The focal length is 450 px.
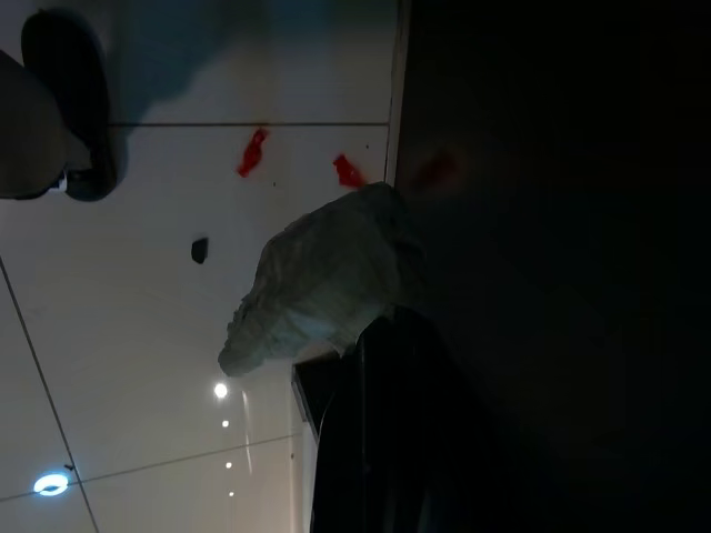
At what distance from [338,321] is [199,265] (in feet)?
1.81

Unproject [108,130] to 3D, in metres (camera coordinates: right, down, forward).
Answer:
(-0.290, -0.155, 0.528)

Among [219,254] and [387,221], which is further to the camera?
[219,254]

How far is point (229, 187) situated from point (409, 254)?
518 millimetres

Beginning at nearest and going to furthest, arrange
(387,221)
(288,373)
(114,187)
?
(387,221), (114,187), (288,373)

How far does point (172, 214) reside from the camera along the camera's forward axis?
58.7 centimetres

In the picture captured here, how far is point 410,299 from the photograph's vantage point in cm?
11.6

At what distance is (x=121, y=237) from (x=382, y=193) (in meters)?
0.54

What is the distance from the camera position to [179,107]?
539 millimetres

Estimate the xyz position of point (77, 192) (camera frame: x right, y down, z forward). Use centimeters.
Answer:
(-33.5, -8.4, 54.0)

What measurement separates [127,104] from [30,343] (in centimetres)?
35.8

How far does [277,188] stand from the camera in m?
0.61

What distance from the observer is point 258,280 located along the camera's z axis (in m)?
0.14

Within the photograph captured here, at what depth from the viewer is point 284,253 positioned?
13.4 centimetres

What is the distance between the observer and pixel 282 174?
0.61 metres

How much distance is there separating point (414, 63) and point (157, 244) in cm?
41.2

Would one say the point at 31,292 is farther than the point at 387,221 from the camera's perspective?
Yes

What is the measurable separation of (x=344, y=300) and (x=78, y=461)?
0.82m

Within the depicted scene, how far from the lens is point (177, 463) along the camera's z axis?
0.79 m

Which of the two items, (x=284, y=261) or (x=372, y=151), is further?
(x=372, y=151)

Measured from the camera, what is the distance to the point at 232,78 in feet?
1.79

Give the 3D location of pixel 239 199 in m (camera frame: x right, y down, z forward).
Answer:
(-0.155, -0.084, 0.604)

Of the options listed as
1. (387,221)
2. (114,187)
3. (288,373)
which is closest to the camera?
(387,221)
